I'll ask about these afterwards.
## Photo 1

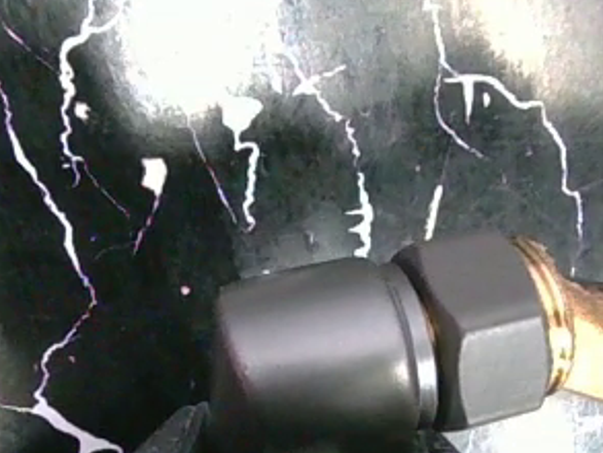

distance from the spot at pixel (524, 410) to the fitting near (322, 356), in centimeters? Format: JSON {"estimate_cm": 3.1}
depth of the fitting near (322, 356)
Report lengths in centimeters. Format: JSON {"estimate_cm": 10.4}
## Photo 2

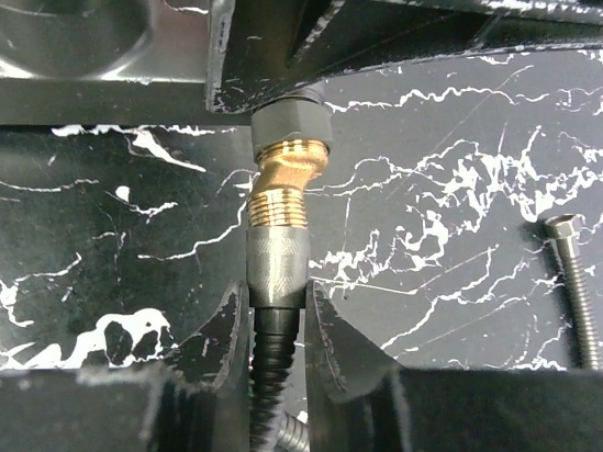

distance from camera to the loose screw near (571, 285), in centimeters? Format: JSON {"estimate_cm": 34.9}
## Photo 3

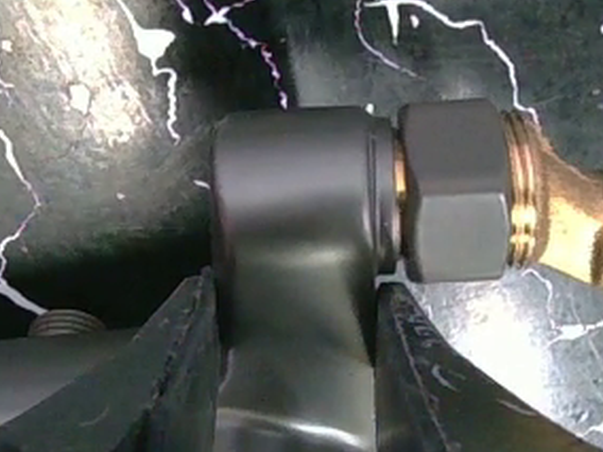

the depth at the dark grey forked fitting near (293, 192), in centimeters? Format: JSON {"estimate_cm": 12.3}
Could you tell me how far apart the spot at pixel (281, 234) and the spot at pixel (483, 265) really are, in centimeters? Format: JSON {"estimate_cm": 3.0}
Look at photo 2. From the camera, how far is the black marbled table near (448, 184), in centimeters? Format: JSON {"estimate_cm": 29.7}
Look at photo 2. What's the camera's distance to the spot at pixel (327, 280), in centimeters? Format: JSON {"estimate_cm": 23.1}
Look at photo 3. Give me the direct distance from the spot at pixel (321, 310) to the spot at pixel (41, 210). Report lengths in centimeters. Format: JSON {"estimate_cm": 9.3}
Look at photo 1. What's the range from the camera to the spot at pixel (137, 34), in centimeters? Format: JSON {"estimate_cm": 15.3}
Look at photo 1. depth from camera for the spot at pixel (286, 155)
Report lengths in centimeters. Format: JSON {"estimate_cm": 17.1}
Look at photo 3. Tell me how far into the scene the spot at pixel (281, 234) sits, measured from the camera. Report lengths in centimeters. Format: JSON {"estimate_cm": 12.6}
